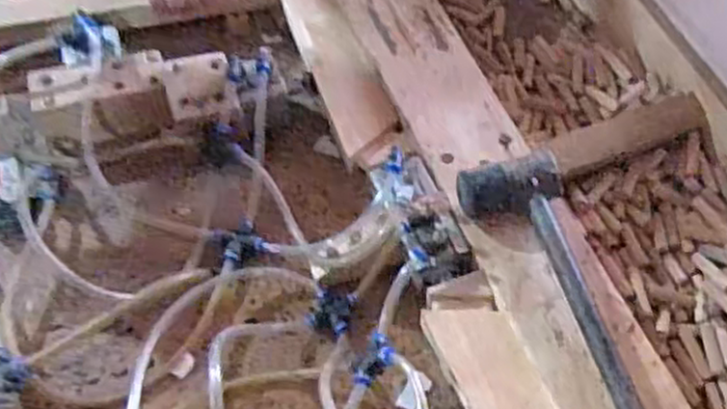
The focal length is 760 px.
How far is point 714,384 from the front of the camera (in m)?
0.629

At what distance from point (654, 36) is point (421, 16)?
249mm

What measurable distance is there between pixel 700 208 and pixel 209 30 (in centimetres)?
55.4

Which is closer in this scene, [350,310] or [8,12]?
[350,310]

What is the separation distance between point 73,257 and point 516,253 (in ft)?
1.354

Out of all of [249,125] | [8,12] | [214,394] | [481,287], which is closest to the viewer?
[214,394]

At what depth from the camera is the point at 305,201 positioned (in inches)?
30.59

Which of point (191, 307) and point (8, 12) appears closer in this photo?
point (191, 307)

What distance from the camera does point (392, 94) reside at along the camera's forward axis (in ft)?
2.462

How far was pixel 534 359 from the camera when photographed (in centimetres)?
60.9

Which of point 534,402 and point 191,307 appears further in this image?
point 191,307

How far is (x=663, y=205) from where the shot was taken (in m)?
0.707

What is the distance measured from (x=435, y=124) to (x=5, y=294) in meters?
0.411

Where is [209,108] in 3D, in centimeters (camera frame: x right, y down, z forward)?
(-14.1, -9.1, 76.8)

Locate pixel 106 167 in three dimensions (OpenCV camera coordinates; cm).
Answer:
(-23.7, -3.3, 77.4)

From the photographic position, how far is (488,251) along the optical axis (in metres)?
0.658

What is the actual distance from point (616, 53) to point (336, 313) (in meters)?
0.420

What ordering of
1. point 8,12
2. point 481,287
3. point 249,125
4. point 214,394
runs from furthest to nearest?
point 8,12 > point 249,125 > point 481,287 > point 214,394

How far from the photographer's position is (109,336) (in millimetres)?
688

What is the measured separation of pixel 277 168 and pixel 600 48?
0.381m

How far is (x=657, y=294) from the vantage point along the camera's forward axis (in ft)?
2.189

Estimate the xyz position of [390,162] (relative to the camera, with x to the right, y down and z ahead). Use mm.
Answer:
(28, -37, 690)

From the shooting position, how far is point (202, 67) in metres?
0.776
